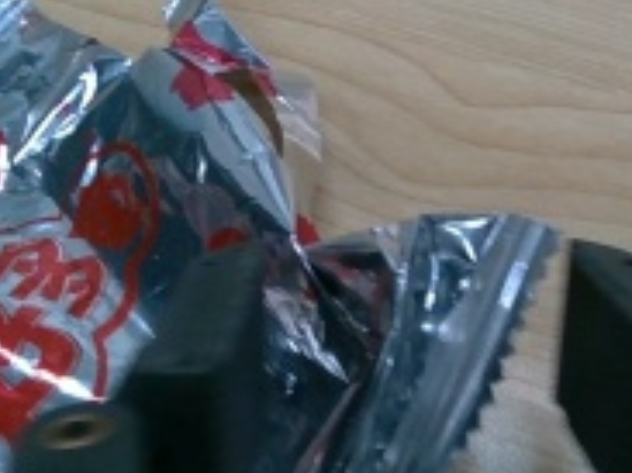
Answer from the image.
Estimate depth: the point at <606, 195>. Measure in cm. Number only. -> 14.5
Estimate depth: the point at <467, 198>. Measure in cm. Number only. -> 14.9
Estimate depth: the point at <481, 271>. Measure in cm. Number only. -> 8.7
